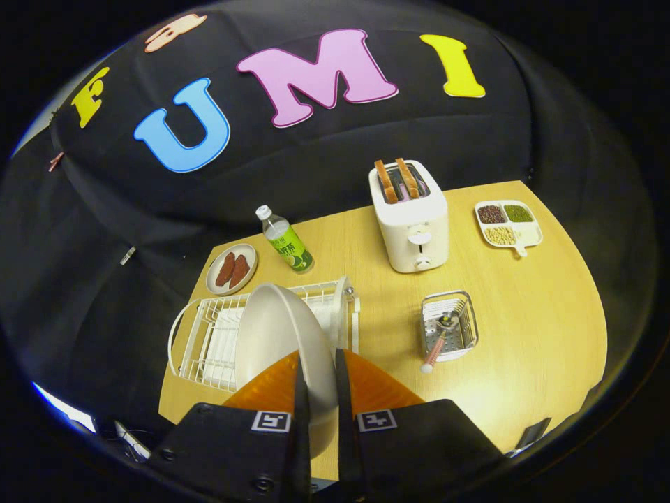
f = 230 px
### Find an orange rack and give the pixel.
I'd need a view that shows the orange rack, and this one doesn't.

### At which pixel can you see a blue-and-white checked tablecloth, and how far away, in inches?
I can't spot any blue-and-white checked tablecloth.

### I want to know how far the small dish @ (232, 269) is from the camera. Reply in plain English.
The small dish @ (232, 269) has a depth from the camera of 25.4 inches.

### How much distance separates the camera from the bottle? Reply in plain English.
The picture puts the bottle at a depth of 18.7 inches.

